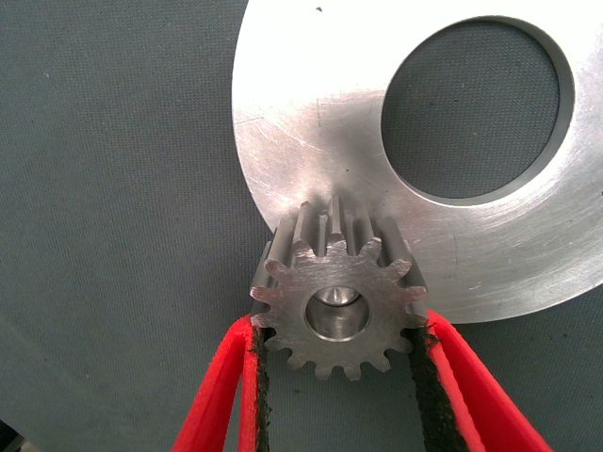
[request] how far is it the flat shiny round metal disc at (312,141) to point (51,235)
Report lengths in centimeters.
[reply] 10.8 centimeters
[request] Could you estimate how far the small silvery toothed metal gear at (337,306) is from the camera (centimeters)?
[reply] 9.1 centimeters
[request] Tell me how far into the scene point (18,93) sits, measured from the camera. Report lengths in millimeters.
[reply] 118 millimeters
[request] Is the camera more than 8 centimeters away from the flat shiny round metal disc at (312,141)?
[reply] yes
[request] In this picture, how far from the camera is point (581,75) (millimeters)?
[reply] 94 millimeters
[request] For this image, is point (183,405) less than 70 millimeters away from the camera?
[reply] no
